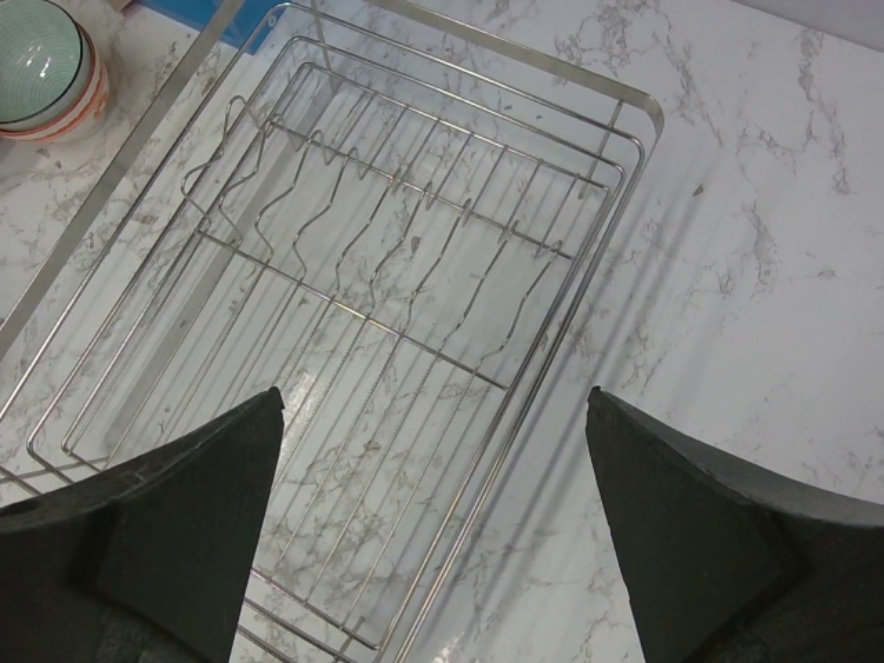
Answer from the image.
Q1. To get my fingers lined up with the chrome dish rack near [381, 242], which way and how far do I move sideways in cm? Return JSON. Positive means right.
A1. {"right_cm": -4.3}

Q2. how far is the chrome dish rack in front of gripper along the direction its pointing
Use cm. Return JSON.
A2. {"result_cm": 26.0}

